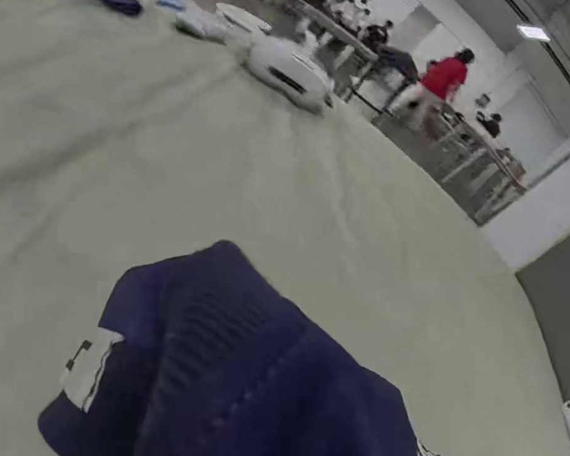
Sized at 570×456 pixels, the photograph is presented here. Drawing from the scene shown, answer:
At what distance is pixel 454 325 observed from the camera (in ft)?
1.481

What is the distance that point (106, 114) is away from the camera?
0.300 m

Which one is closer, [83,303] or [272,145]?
[83,303]

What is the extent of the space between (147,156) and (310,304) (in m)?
0.189

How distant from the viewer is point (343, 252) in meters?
0.379

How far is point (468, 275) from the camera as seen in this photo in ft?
2.106

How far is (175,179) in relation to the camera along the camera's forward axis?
0.294m

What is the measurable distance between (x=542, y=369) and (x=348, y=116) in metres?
0.777

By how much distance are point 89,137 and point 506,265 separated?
124.1 centimetres

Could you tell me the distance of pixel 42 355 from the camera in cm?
14.2

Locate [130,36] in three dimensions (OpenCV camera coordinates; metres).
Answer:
(-0.220, -0.294, 0.454)

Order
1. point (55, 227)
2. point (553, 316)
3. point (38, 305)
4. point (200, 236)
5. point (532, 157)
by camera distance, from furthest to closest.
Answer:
point (532, 157)
point (553, 316)
point (200, 236)
point (55, 227)
point (38, 305)

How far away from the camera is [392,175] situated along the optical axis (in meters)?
0.719

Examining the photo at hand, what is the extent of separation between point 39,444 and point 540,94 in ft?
27.599

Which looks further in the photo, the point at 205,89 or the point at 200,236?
the point at 205,89

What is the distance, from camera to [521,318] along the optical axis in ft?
2.567

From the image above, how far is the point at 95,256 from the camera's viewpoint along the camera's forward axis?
0.659 ft

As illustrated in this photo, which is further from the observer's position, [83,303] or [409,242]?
[409,242]

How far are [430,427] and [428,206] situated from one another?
569mm

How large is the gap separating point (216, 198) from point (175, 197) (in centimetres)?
4.1

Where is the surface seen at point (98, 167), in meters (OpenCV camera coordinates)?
(-0.142, -0.053, 0.251)

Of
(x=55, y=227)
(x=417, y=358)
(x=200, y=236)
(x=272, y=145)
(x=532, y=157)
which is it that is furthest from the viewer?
(x=532, y=157)

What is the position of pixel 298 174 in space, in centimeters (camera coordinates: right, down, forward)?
(1.6, -6.6, 43.7)
